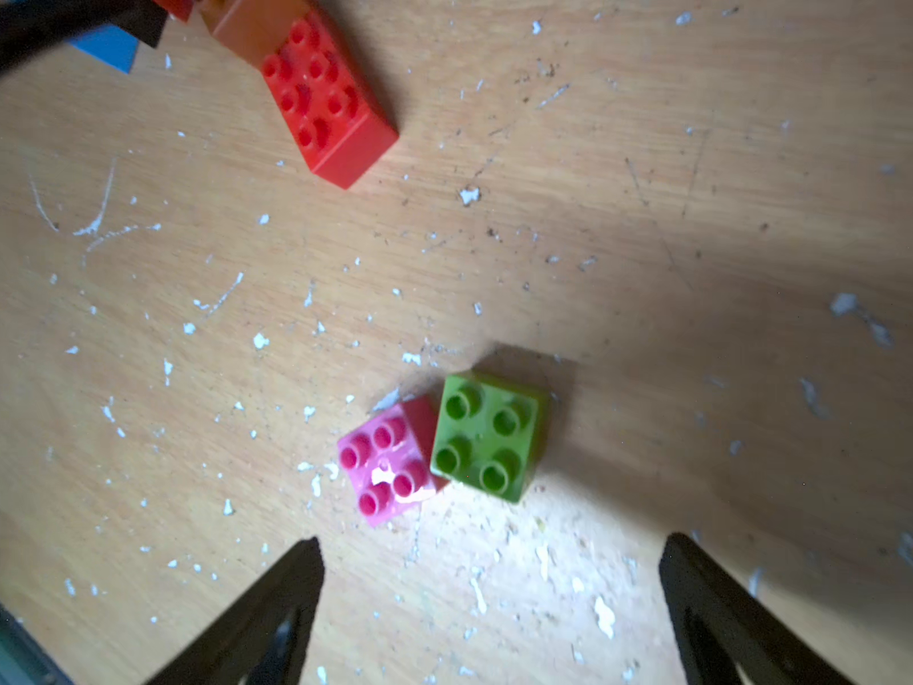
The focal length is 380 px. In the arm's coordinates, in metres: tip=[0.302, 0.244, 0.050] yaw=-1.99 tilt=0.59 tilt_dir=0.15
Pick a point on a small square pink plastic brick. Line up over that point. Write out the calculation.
Small square pink plastic brick: at (385, 452)
Spot straight below the gripper: (523, 496)
Error right in the picture ≈ -0.045 m
Error up in the picture ≈ 0.015 m
Picture right, in the arm's axes = (cos(yaw), sin(yaw)) = (cos(-1.99), sin(-1.99)) = (-0.407, -0.913)
Picture up, in the arm's axes = (-sin(yaw), cos(yaw)) = (0.913, -0.407)
Move = error right × picture right + error up × picture up = -0.045 × (-0.407, -0.913) + 0.015 × (0.913, -0.407) = (0.032, 0.035) m
Goal = tip + move = (0.302, 0.244) + (0.032, 0.035) = (0.334, 0.279) m
Length of the move = √(0.032² + 0.035²) = 0.047 m
Lined up already (within 0.02 m)? 0.047 ≥ 0.02, so no
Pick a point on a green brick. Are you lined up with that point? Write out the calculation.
Green brick: at (492, 424)
Spot straight below the gripper: (523, 496)
Error right in the picture ≈ -0.004 m
Error up in the picture ≈ 0.028 m
Picture right, in the arm's axes = (cos(yaw), sin(yaw)) = (cos(-1.99), sin(-1.99)) = (-0.407, -0.913)
Picture up, in the arm's axes = (-sin(yaw), cos(yaw)) = (0.913, -0.407)
Move = error right × picture right + error up × picture up = -0.004 × (-0.407, -0.913) + 0.028 × (0.913, -0.407) = (0.027, -0.008) m
Goal = tip + move = (0.302, 0.244) + (0.027, -0.008) = (0.329, 0.236) m
Length of the move = √(0.027² + (-0.008)²) = 0.028 m
Lined up (within 0.02 m)? 0.028 ≥ 0.02, so no
